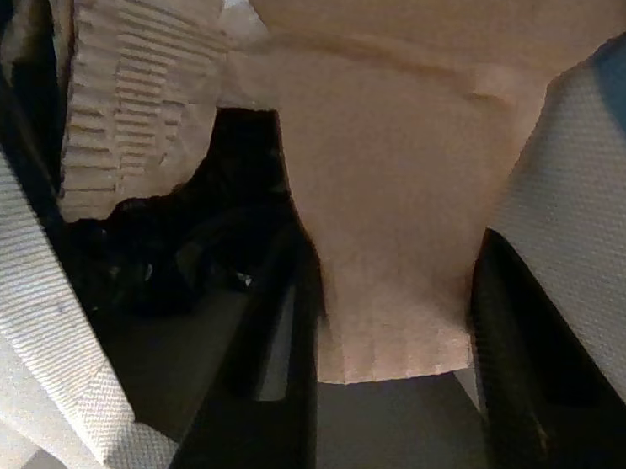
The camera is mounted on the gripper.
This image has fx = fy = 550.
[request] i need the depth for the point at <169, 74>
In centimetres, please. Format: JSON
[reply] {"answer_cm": 18.9}
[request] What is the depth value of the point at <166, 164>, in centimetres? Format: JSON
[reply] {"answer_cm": 20.5}
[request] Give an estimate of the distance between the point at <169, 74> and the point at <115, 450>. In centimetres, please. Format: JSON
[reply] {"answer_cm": 11.9}
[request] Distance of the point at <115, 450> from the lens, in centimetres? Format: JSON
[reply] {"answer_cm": 15.0}
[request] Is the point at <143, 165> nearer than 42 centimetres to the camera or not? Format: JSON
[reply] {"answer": true}
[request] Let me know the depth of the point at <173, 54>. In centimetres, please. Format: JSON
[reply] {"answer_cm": 18.7}
